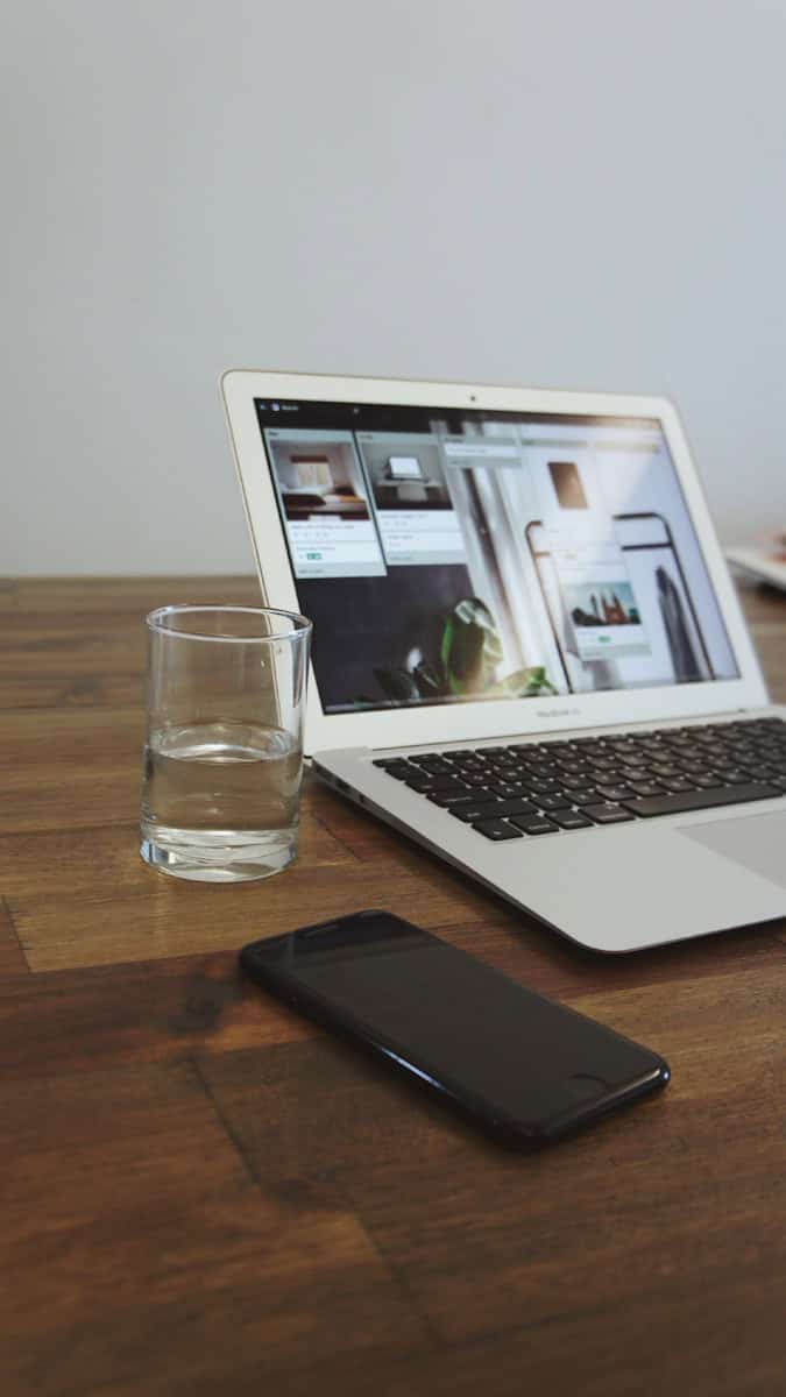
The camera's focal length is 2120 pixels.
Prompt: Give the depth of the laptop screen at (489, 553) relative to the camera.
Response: ~106.0 cm

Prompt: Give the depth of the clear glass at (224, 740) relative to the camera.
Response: ~84.4 cm

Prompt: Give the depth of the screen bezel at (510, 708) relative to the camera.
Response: ~103.1 cm

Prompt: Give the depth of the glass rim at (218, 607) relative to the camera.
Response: ~87.0 cm

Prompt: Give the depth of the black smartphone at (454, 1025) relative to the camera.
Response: ~72.0 cm

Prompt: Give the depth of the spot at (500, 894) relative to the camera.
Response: ~83.2 cm

